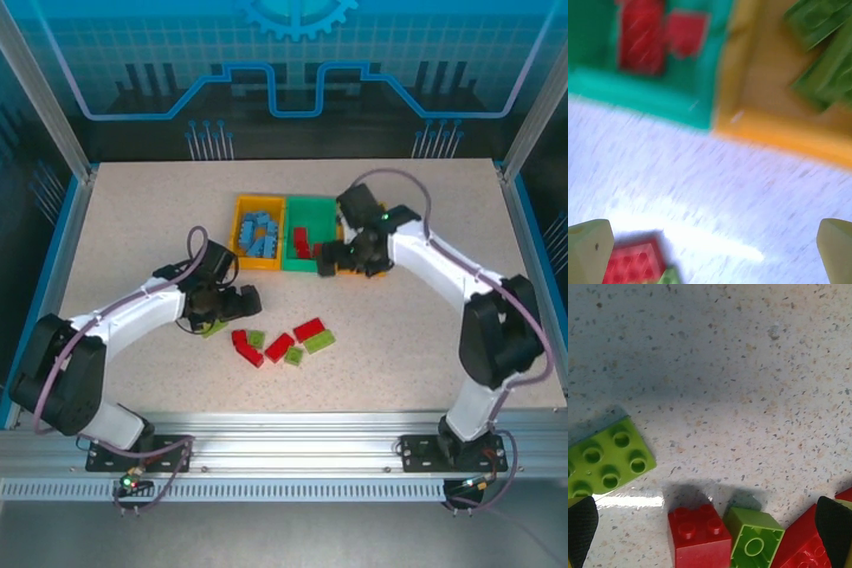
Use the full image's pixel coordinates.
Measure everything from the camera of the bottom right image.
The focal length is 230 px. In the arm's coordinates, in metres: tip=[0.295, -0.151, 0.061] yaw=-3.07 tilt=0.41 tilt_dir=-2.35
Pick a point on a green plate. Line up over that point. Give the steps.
Green plate: at (585, 464)
Where the gripper would land: (681, 465)
Gap right in the image ≈ -0.051 m
Gap up in the image ≈ 0.010 m
Image right, in the arm's axes = (cos(yaw), sin(yaw)) = (cos(-3.07), sin(-3.07)) = (-0.997, -0.072)
Image up, in the arm's axes = (-sin(yaw), cos(yaw)) = (0.072, -0.997)
Move = gap right · image right + gap up · image up = -0.051 · (-0.997, -0.072) + 0.010 · (0.072, -0.997) = (0.052, -0.006) m
Goal = tip + move = (0.295, -0.151) + (0.052, -0.006) = (0.347, -0.157) m
Length of the move = √(0.052² + (-0.006)²) = 0.052 m
Lined up to begin with (within 0.02 m)? 0.052 ≥ 0.02, so no
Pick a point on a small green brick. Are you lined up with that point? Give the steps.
Small green brick: at (753, 544)
Where the gripper would land: (681, 465)
Gap right in the image ≈ 0.042 m
Gap up in the image ≈ -0.052 m
Image right, in the arm's axes = (cos(yaw), sin(yaw)) = (cos(-3.07), sin(-3.07)) = (-0.997, -0.072)
Image up, in the arm's axes = (-sin(yaw), cos(yaw)) = (0.072, -0.997)
Move = gap right · image right + gap up · image up = 0.042 · (-0.997, -0.072) + (-0.052) · (0.072, -0.997) = (-0.046, 0.049) m
Goal = tip + move = (0.295, -0.151) + (-0.046, 0.049) = (0.249, -0.102) m
Length of the move = √((-0.046)² + 0.049²) = 0.067 m
Lined up (within 0.02 m)? 0.067 ≥ 0.02, so no
